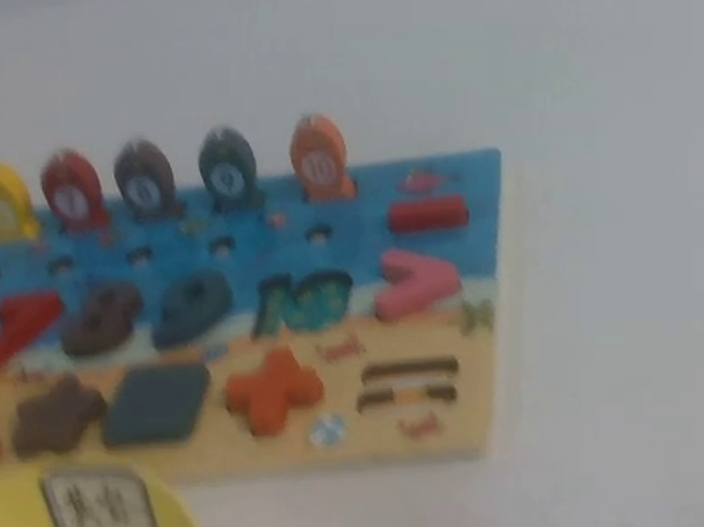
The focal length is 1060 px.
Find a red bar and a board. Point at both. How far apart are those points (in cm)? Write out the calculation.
Red bar: pixel (432, 213), depth ≈ 43.2 cm
Board: pixel (237, 325), depth ≈ 40.8 cm
Difference in the image plane ≈ 8.7 cm
Depth difference = 43.2 − 40.8 = 2.4 cm
Total distance = √(difference in the image plane² + depth difference²) = √(8.7² + 2.4²) = 9.0 cm
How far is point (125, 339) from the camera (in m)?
0.412
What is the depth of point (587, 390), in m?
0.350
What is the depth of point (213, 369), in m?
0.392
